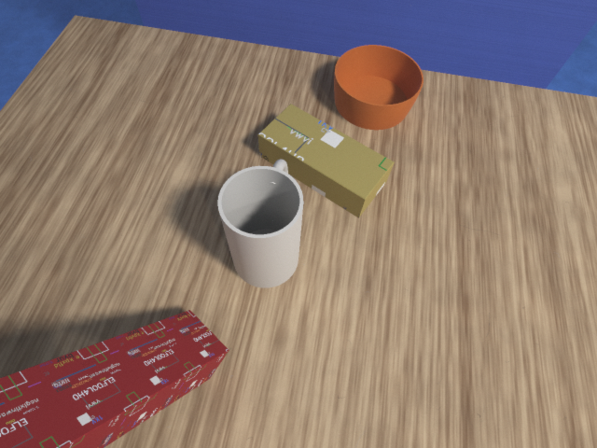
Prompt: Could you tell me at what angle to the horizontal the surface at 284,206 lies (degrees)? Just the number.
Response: 90

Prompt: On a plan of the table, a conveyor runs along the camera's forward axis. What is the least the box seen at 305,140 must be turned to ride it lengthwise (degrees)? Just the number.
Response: 57

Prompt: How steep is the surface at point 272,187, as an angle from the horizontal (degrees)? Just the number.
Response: 90

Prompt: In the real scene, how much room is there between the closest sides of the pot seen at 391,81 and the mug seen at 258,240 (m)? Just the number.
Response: 0.146

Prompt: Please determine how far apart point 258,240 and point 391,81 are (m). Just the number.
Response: 0.364

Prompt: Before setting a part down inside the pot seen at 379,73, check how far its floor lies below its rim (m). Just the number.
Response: 0.044

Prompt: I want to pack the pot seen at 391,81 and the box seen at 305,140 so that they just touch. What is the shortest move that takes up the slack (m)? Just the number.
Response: 0.049

